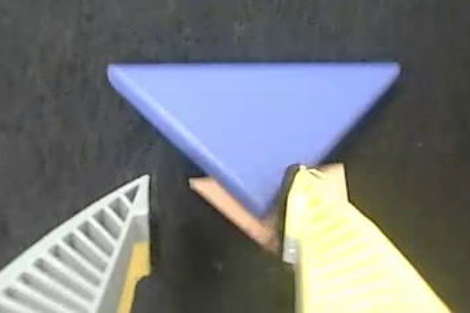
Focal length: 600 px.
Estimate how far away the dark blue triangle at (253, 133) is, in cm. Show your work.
Real size ≈ 3.4 cm
Opposite edges: (253, 63), (253, 212)
Size in pixels = 212 - 63 = 149 px
Depth = focal length * real size / size in pixels = 600 * 3.4 / 149 = 13.7 cm
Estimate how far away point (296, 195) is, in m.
0.12
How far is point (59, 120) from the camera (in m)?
0.14
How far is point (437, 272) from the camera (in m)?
0.14
